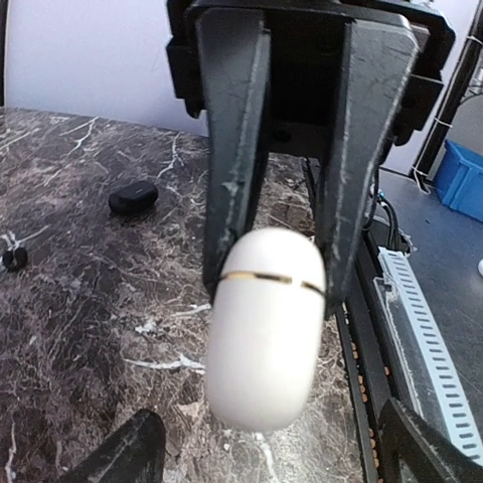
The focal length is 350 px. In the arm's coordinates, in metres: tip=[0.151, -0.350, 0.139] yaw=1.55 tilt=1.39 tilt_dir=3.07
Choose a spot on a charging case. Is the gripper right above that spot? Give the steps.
Charging case: at (262, 347)
Where the gripper would land: (273, 426)
Gap right in the image ≈ -0.015 m
Gap up in the image ≈ -0.008 m (measured in the arm's xy plane; from this camera angle, the point appears above the landing spot)
Image right, in the arm's axes = (cos(yaw), sin(yaw)) = (cos(1.55), sin(1.55)) = (0.021, 1.000)
Image up, in the arm's axes = (-sin(yaw), cos(yaw)) = (-1.000, 0.021)
Move = gap right × image right + gap up × image up = -0.015 × (0.021, 1.000) + (-0.008) × (-1.000, 0.021) = (0.008, -0.015) m
Goal = tip + move = (0.151, -0.350) + (0.008, -0.015) = (0.159, -0.365) m
Length of the move = √(0.008² + (-0.015)²) = 0.017 m
Lined up (within 0.02 m)? 0.017 < 0.02, so yes
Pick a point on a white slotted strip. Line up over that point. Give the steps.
White slotted strip: at (425, 342)
Where the gripper would land: (273, 426)
Gap right in the image ≈ 0.199 m
Gap up in the image ≈ 0.161 m
Image right, in the arm's axes = (cos(yaw), sin(yaw)) = (cos(1.55), sin(1.55)) = (0.021, 1.000)
Image up, in the arm's axes = (-sin(yaw), cos(yaw)) = (-1.000, 0.021)
Move = gap right × image right + gap up × image up = 0.199 × (0.021, 1.000) + 0.161 × (-1.000, 0.021) = (-0.157, 0.202) m
Goal = tip + move = (0.151, -0.350) + (-0.157, 0.202) = (-0.006, -0.148) m
Length of the move = √((-0.157)² + 0.202²) = 0.256 m
Lined up before the move (within 0.02 m)? 0.256 ≥ 0.02, so no
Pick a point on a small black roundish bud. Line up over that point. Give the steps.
Small black roundish bud: at (14, 259)
Where the gripper would land: (273, 426)
Gap right in the image ≈ -0.215 m
Gap up in the image ≈ 0.164 m
Image right, in the arm's axes = (cos(yaw), sin(yaw)) = (cos(1.55), sin(1.55)) = (0.021, 1.000)
Image up, in the arm's axes = (-sin(yaw), cos(yaw)) = (-1.000, 0.021)
Move = gap right × image right + gap up × image up = -0.215 × (0.021, 1.000) + 0.164 × (-1.000, 0.021) = (-0.169, -0.212) m
Goal = tip + move = (0.151, -0.350) + (-0.169, -0.212) = (-0.018, -0.562) m
Length of the move = √((-0.169)² + (-0.212)²) = 0.271 m
Lined up before the move (within 0.02 m)? 0.271 ≥ 0.02, so no
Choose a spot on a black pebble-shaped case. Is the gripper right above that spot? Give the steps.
Black pebble-shaped case: at (134, 196)
Where the gripper would land: (273, 426)
Gap right in the image ≈ -0.130 m
Gap up in the image ≈ 0.285 m
Image right, in the arm's axes = (cos(yaw), sin(yaw)) = (cos(1.55), sin(1.55)) = (0.021, 1.000)
Image up, in the arm's axes = (-sin(yaw), cos(yaw)) = (-1.000, 0.021)
Move = gap right × image right + gap up × image up = -0.130 × (0.021, 1.000) + 0.285 × (-1.000, 0.021) = (-0.288, -0.124) m
Goal = tip + move = (0.151, -0.350) + (-0.288, -0.124) = (-0.137, -0.474) m
Length of the move = √((-0.288)² + (-0.124)²) = 0.314 m
Lined up (within 0.02 m)? 0.314 ≥ 0.02, so no
